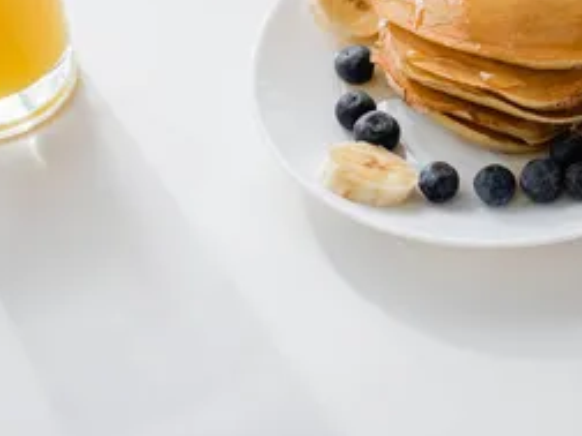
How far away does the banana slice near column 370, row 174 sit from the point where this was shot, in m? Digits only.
0.92
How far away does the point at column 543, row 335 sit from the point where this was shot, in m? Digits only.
0.89
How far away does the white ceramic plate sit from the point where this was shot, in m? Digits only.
0.91
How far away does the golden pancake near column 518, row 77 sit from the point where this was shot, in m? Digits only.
0.94
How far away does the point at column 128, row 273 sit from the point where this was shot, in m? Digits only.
0.92
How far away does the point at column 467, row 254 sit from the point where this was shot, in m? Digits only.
0.92
